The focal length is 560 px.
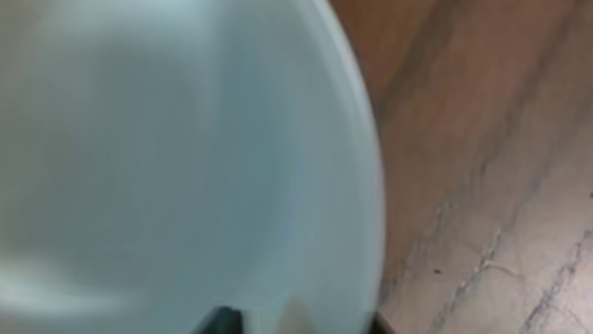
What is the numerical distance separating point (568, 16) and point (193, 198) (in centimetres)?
8.6

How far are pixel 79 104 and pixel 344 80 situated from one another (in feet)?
0.180

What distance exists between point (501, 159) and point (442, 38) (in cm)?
2.8

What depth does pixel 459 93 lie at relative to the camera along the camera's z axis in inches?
4.61

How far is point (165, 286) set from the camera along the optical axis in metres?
0.118

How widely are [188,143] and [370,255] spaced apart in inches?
1.79

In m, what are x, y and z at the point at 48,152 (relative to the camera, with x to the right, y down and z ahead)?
(-0.052, -0.003, 0.116)

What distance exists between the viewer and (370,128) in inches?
4.66

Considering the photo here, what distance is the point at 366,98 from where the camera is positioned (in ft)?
0.388

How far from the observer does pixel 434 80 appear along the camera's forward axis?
0.117 meters

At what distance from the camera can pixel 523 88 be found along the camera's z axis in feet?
0.380

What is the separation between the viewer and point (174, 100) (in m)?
0.113

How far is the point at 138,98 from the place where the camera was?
0.113m

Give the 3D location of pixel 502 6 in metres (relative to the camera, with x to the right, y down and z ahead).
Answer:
(0.042, -0.033, 0.114)

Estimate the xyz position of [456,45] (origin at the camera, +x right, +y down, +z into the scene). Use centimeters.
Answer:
(3.3, -2.5, 11.6)

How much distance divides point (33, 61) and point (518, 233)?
0.354 ft

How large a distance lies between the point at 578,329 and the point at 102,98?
0.113m

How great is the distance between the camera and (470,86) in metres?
0.117
